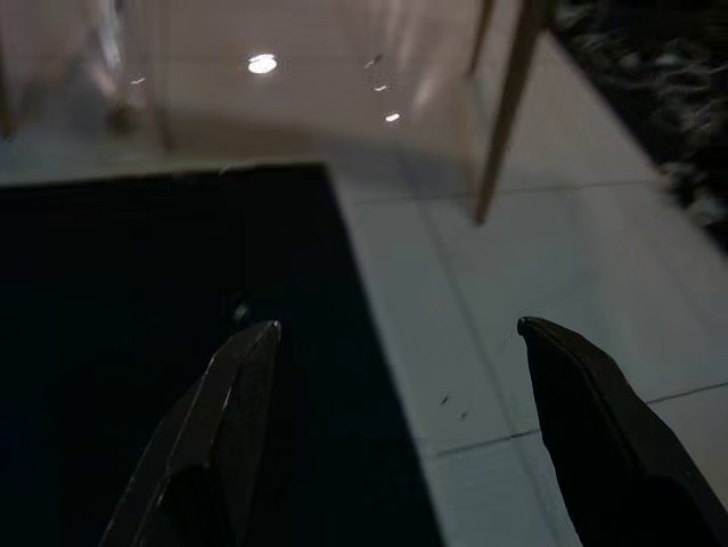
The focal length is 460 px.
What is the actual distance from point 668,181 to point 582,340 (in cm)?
139.0

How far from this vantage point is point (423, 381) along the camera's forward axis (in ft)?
2.737

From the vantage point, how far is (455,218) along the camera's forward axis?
3.439 ft

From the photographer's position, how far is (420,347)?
86.7 centimetres

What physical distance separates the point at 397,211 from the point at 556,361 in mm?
955

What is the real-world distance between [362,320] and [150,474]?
31.89 inches

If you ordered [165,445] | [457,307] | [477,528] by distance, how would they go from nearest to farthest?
[165,445], [477,528], [457,307]

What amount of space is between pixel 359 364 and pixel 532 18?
0.643 metres

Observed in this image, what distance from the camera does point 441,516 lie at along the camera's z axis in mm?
721

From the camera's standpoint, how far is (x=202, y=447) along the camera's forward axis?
0.229 ft

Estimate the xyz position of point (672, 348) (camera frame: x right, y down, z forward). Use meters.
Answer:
(0.626, 0.151, 0.940)

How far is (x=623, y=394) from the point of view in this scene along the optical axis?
0.078 meters

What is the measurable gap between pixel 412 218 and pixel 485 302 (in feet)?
0.803

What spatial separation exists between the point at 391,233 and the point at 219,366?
91.8 cm

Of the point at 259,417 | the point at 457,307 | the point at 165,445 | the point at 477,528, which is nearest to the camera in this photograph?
the point at 165,445

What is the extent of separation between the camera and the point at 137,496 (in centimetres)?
6.3

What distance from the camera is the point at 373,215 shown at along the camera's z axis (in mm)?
1014

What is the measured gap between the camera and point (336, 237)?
37.98 inches

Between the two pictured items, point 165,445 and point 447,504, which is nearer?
point 165,445

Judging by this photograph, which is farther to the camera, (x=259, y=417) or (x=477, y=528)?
(x=477, y=528)

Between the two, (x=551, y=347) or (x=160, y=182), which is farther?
(x=160, y=182)

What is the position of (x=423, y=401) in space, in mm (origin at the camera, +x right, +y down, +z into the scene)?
(104, 223, 815)

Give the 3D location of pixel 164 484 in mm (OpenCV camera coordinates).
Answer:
(-28, 29, 65)
